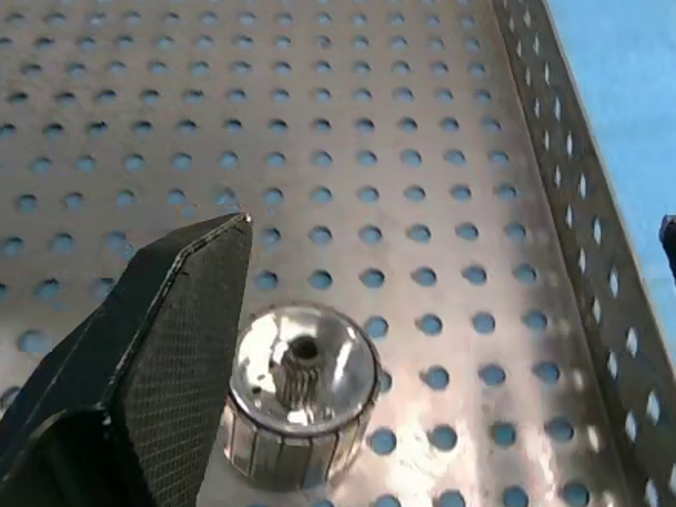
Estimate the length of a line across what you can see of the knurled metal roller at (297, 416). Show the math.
True size ≈ 4.2 cm
Opposite edges: (281, 488), (322, 306)
Size in the image = √((322 - 281)² + (488 - 306)²) = 187 px
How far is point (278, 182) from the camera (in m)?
0.193
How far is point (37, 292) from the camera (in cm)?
16.5
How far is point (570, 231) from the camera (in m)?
0.180
